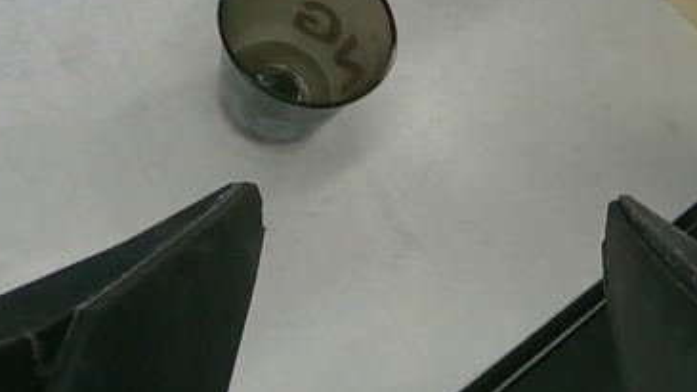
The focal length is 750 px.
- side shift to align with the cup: 8 centimeters left.
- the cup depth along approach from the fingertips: 23 centimeters.
